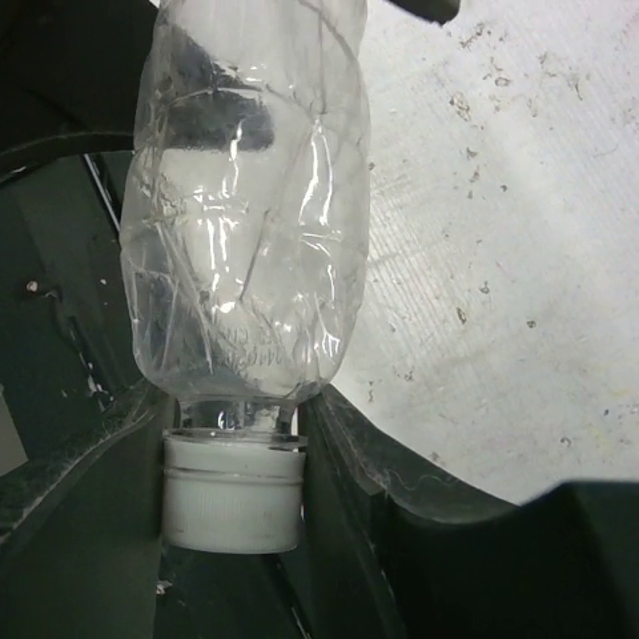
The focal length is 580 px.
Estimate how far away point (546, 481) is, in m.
0.368
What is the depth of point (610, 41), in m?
0.389
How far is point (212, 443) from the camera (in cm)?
11.0
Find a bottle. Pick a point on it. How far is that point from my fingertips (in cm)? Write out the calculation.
Where the fingertips would meet: at (234, 389), depth ≈ 14.9 cm
Bottle: at (244, 220), depth ≈ 11.3 cm
Forward = object depth - fingertip depth = 11.3 - 14.9 = -3.6 cm
Right of the fingertips ≈ 0.3 cm
Down from the fingertips ≈ -3.7 cm
Distance = sqrt(forward^2 + right^2 + down^2) = sqrt((-3.6)^2 + 0.3^2 + (-3.7)^2) = 5.2 cm
